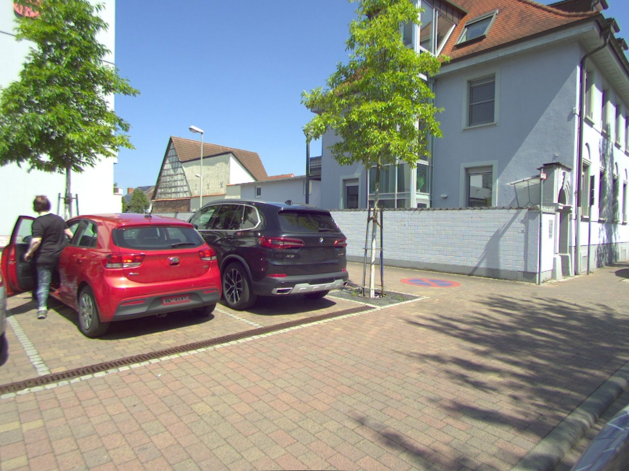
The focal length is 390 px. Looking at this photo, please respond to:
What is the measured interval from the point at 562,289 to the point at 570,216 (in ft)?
12.8

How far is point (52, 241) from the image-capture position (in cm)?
548

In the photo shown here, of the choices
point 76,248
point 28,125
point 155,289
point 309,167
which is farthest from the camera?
point 309,167

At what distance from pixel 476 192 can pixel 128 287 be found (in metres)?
13.4

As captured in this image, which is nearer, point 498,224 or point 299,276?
point 299,276

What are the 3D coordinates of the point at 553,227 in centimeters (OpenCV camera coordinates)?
(661, -21, 1096)

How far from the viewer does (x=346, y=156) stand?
7900 millimetres

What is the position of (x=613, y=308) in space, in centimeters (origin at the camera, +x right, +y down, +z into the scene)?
(552, 130, 736)

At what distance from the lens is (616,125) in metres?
15.9

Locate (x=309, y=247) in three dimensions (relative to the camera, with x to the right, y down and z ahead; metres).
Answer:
(-0.07, 0.18, 6.19)

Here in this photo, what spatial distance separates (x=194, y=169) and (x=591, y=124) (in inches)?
1565

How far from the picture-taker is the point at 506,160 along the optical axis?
13537 mm

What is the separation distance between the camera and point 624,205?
17.7 meters

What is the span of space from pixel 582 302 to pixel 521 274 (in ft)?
9.22

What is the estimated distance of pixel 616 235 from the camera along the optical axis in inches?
648

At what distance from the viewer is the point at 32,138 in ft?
24.4

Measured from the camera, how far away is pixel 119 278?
4460 mm

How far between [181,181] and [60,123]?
136 feet

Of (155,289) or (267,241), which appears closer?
(155,289)

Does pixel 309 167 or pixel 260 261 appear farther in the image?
pixel 309 167

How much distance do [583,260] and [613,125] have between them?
22.4 feet

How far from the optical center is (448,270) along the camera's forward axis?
12.0 meters

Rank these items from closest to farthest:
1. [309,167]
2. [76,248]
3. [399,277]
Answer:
[76,248] → [399,277] → [309,167]
